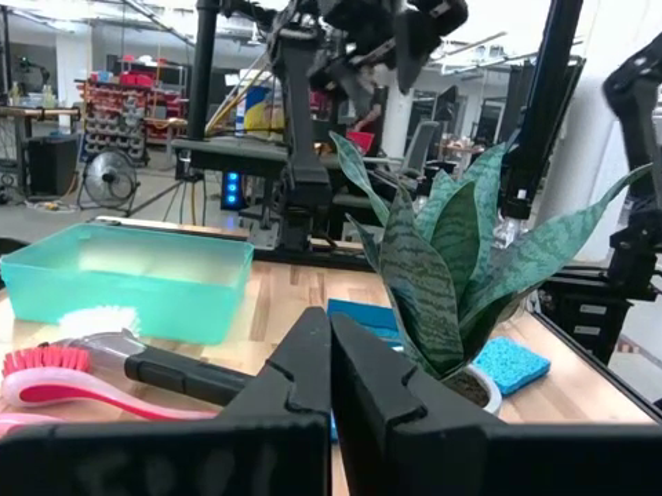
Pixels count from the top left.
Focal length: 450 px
- How far should you strafe to line up with the plant (inches)? Round it.
- Roughly 4 inches to the right for the plant.
- Should the hand be moved left or right to match up with the blue sponge at [513, 365]?
- Looks like right.
- you need to point at the blue sponge at [513, 365] - up or down in your camera picture?
- Down, in its own frame.
- What is the depth gap between the gripper fingertips and the blue sponge at [513, 365], along the approach direction only (inches)? Round it.
- 12 inches in the pointing direction.
- In the approach direction, what's the distance between the fingertips and the plant (inches)? Round it.
- It's 7 inches.
